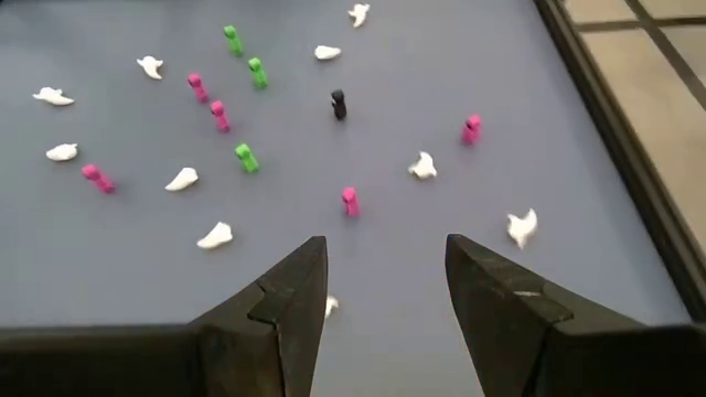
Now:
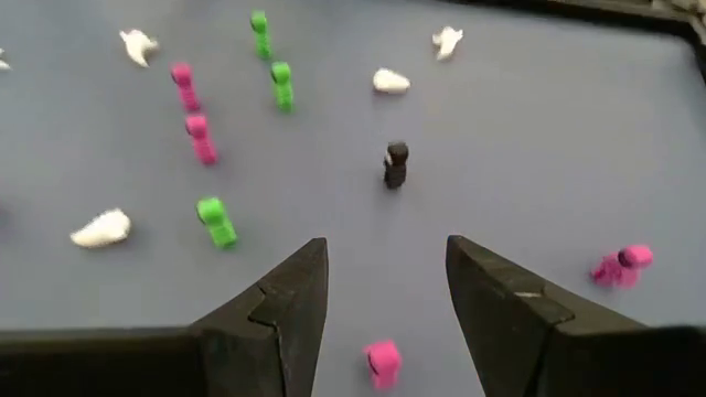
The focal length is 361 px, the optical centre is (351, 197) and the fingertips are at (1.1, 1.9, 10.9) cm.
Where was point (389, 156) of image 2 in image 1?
[334, 99]
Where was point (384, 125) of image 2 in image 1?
[329, 82]
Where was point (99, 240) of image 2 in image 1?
[184, 183]
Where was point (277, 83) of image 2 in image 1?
[254, 71]
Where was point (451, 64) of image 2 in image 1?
[366, 28]
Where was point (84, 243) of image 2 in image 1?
[176, 188]
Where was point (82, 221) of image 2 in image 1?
[168, 179]
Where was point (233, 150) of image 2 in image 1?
[241, 120]
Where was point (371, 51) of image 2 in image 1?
[309, 32]
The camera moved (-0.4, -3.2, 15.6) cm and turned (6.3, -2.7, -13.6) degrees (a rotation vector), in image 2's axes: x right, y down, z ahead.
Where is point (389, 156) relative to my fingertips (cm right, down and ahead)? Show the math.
Match in image 1: (334, 99)
Lens distortion: small
With the camera's turn undone = (334, 99) rotated by (-6.3, 2.7, 13.6) degrees = (369, 141)
Shift in x = 369 - 389 = -20 px
Pixels from centre = 369 - 351 = 18 px
Depth = (focal length * move right - pixels from centre * move ahead) / shift = (361 * (-0.4) - 18 * 15.6) / (-20) = (-144.4 - 280.8) / (-20) = -425.2 / (-20) = 21.3 cm
Right of the camera = (x - centre x) * depth / focal length = (389 - 351) * 21.3 / 361 = 2.2 cm
Down from the camera = (y - centre y) * depth / focal length = (156 - 197) * 21.3 / 361 = -2.4 cm
Offset = (right, down, depth) - fingertips = (2.2, -2.4, 21.3) - (1.1, 1.9, 10.9) = (1.1, -4.3, 10.4) cm
Between the fingers? no
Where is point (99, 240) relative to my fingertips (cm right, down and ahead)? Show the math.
Match in image 1: (184, 183)
Lens distortion: small
With the camera's turn undone = (184, 183) rotated by (-6.3, 2.7, 13.6) degrees = (208, 186)
Shift in x = 208 - 99 = 109 px
Pixels from centre = 208 - 351 = -143 px
Depth = (focal length * move right - pixels from centre * move ahead) / shift = (361 * (-0.4) - (-143) * 15.6) / 109 = (-144.4 - (-2230.8)) / 109 = 2086.4 / 109 = 19.1 cm
Right of the camera = (x - centre x) * depth / focal length = (99 - 351) * 19.1 / 361 = -13.3 cm
Down from the camera = (y - centre y) * depth / focal length = (240 - 197) * 19.1 / 361 = 2.3 cm
Offset = (right, down, depth) - fingertips = (-13.3, 2.3, 19.1) - (1.1, 1.9, 10.9) = (-14.4, 0.4, 8.2) cm
Between the fingers? no
